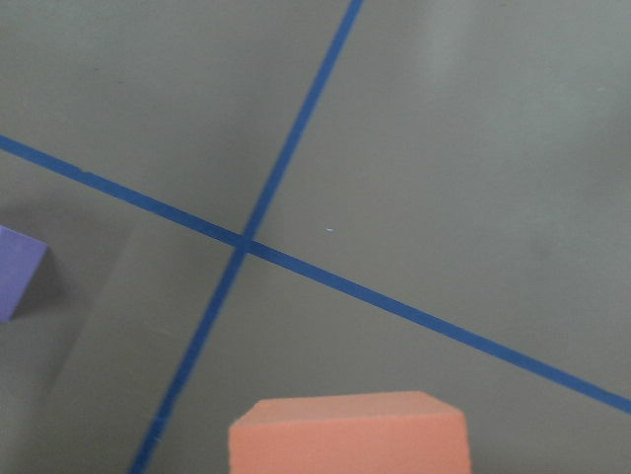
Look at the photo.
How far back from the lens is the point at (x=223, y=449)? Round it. It's 13 inches away.
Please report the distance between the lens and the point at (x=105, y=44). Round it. 14 inches or so.
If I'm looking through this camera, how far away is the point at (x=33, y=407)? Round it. 12 inches, roughly.
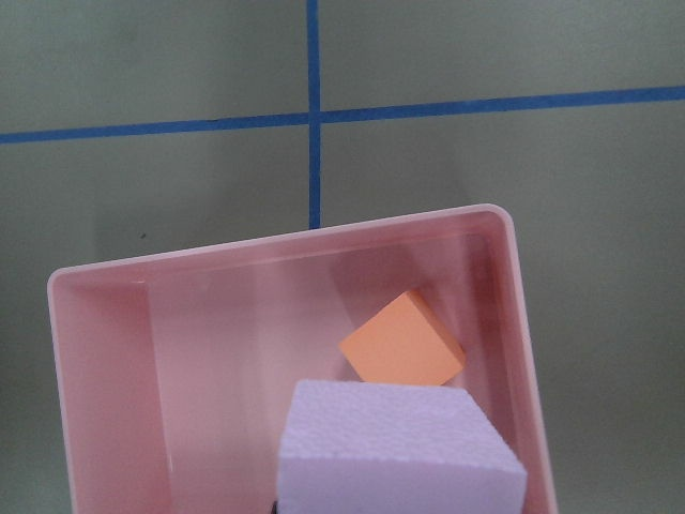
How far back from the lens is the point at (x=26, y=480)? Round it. It's 19 inches away.
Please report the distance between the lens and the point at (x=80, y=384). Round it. 15 inches or so.
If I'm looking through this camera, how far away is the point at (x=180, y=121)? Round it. 17 inches, roughly.
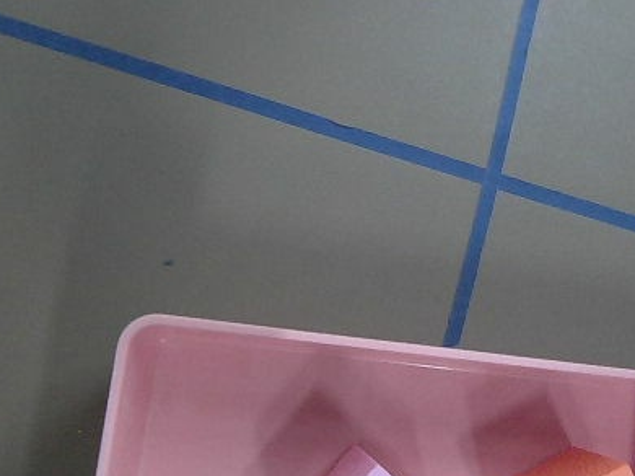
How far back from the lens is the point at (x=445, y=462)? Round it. It's 17 inches away.
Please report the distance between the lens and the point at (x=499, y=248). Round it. 17 inches or so.
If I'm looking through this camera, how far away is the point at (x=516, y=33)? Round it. 18 inches, roughly.
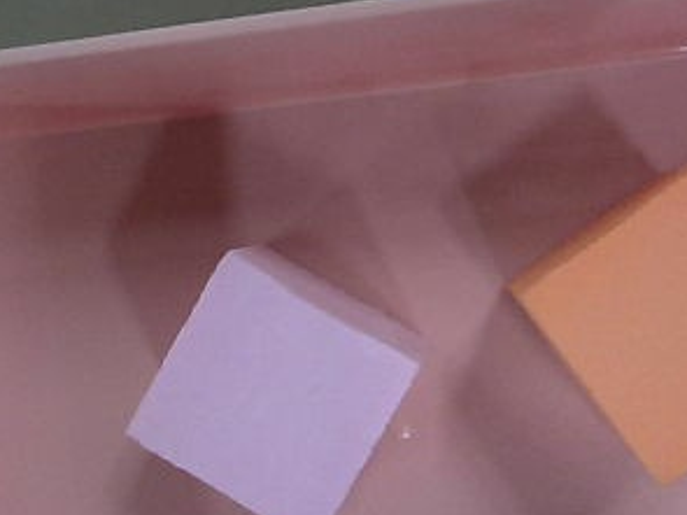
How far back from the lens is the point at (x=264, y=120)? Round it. It's 14 inches away.
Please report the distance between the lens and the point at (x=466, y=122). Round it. 14 inches or so.
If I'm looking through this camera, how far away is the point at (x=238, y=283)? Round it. 12 inches, roughly.
